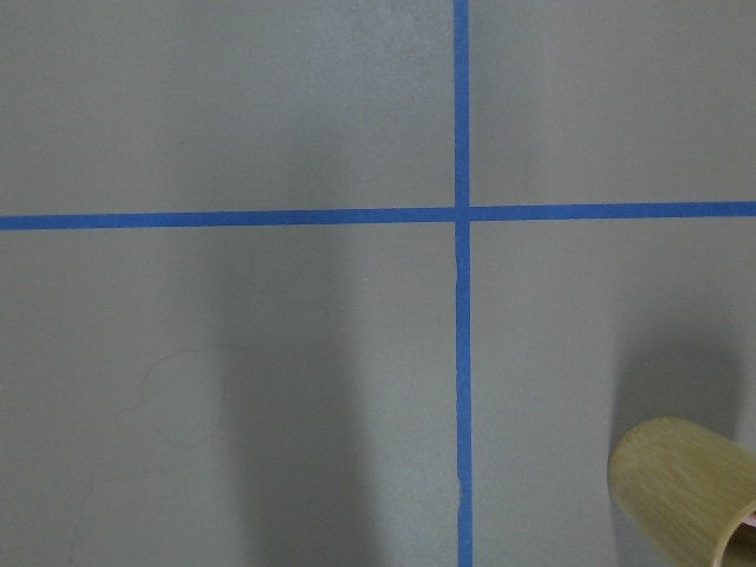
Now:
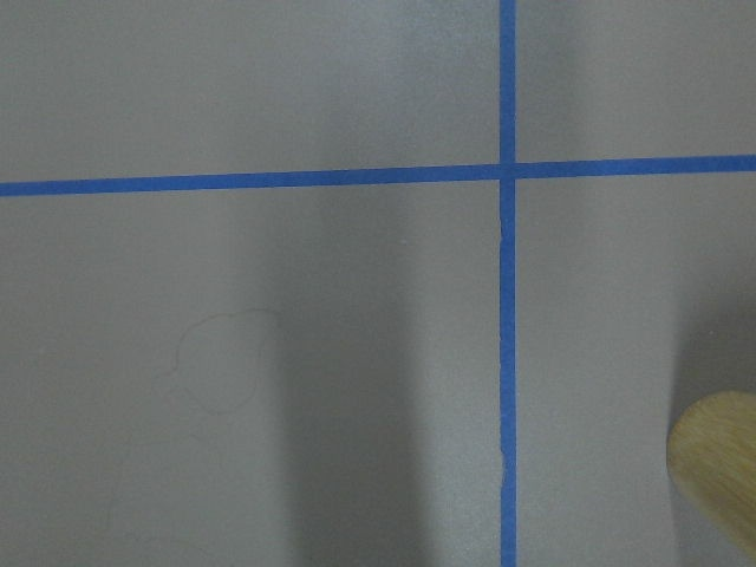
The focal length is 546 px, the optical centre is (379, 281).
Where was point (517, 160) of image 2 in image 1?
[471, 203]
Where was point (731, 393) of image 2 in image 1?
[665, 420]
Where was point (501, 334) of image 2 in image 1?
[457, 367]
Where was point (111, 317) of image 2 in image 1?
[73, 353]
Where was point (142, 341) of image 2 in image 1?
[105, 377]
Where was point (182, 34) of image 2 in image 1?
[146, 74]
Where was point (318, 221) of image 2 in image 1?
[282, 259]
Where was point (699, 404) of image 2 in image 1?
[637, 430]
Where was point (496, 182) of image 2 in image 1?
[452, 224]
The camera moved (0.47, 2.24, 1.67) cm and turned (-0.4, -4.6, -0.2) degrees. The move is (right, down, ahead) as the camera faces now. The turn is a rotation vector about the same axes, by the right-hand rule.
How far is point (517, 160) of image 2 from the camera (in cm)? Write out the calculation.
Same point in image 1: (471, 203)
Lens distortion: small
Without the rotation = (471, 203) rotated by (0.4, 4.6, 0.2) degrees = (517, 198)
Disparity in y = 198 - 160 = 38 px
Pixels from centre = 198 - 281 = -83 px
Depth = (focal length * move down - pixels from centre * move ahead) / disparity = (546 * 2.24 - (-83) * 1.67) / 38 = (1223.04 - (-138.61)) / 38 = 1361.65 / 38 = 35.8 cm
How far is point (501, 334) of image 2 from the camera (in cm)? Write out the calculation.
Same point in image 1: (457, 367)
Lens distortion: small
Without the rotation = (457, 367) rotated by (0.4, 4.6, 0.2) degrees = (502, 365)
Disparity in y = 365 - 334 = 31 px
Pixels from centre = 365 - 281 = 84 px
Depth = (focal length * move down - pixels from centre * move ahead) / disparity = (546 * 2.24 - 84 * 1.67) / 31 = (1223.04 - 140.28) / 31 = 1082.76 / 31 = 34.9 cm
